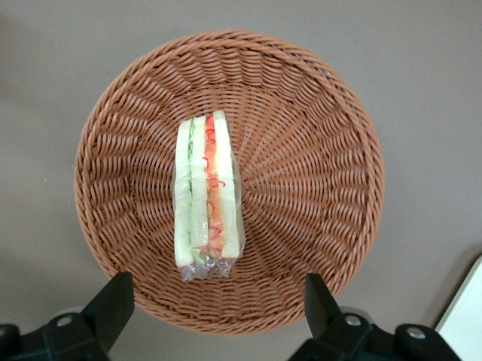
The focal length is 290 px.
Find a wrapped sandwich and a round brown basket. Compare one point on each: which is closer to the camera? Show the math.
Wrapped sandwich: pixel (208, 195), depth ≈ 23.1 cm
Round brown basket: pixel (317, 113), depth ≈ 29.0 cm
Compare the depths: 23.1 < 29.0
Closer to the camera: wrapped sandwich
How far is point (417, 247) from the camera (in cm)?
33.9
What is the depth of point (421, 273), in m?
0.34
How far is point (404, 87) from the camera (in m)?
0.31
